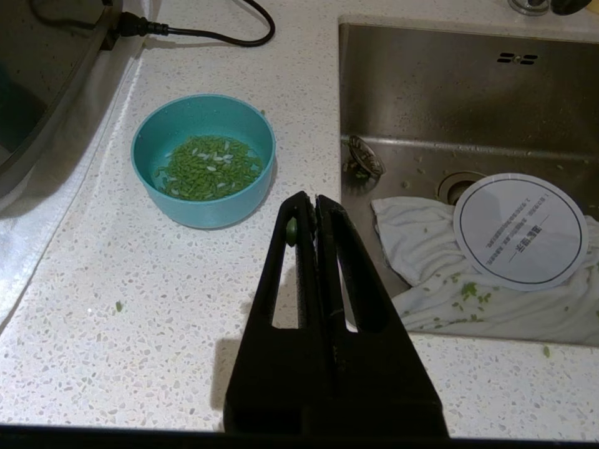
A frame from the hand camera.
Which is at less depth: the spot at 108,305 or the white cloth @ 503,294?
spot at 108,305
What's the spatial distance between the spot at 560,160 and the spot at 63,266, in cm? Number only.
73.8
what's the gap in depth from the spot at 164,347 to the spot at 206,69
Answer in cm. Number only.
15.3
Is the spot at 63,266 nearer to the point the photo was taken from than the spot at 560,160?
Yes.
